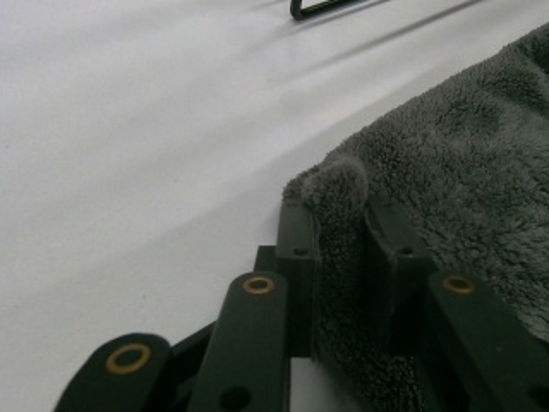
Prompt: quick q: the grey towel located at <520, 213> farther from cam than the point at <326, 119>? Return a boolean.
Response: false

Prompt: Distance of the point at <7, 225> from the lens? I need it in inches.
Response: Maybe 4.4 in.

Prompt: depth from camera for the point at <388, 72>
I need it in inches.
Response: Estimated at 6.2 in.

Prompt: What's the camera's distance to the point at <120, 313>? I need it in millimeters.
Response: 105 mm, roughly.

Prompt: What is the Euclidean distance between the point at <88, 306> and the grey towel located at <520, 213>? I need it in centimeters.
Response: 12.3 cm

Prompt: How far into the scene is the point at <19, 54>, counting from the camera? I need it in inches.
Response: I'd say 5.3 in.

